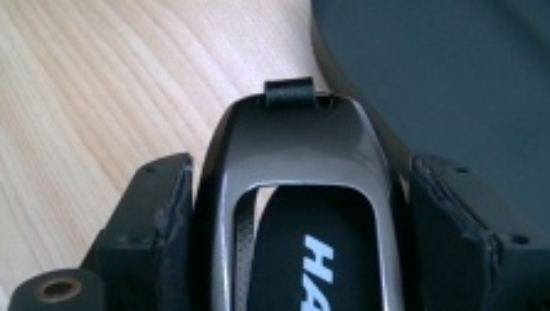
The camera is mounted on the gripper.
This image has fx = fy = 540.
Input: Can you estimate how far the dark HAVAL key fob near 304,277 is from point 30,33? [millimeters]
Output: 247
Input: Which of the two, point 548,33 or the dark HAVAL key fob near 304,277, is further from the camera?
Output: point 548,33
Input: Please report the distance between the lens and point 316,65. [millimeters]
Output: 265
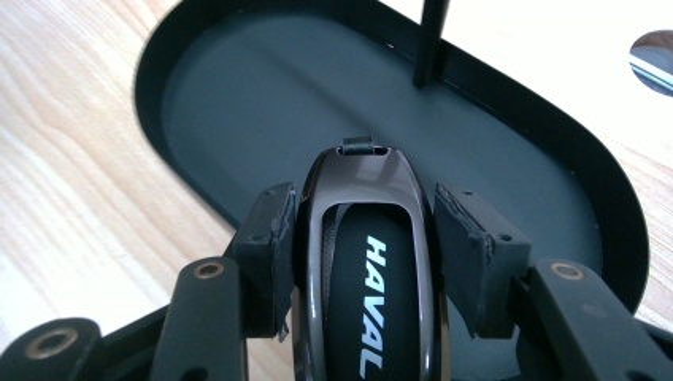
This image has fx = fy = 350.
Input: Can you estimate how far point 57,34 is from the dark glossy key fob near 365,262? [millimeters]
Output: 316
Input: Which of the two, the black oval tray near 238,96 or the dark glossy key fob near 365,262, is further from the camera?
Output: black oval tray
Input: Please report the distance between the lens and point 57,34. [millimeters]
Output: 265
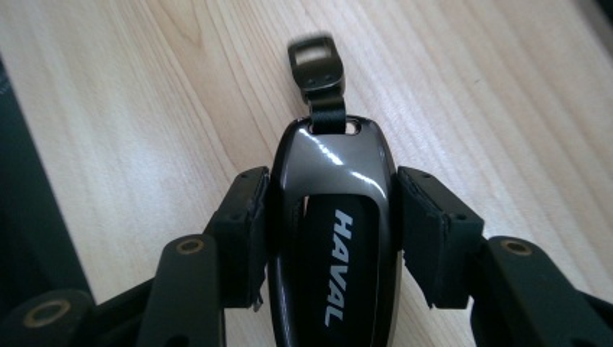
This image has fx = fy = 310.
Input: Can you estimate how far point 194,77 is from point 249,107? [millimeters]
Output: 32
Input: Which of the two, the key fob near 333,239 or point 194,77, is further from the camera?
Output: point 194,77
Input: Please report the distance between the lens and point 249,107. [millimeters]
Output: 148
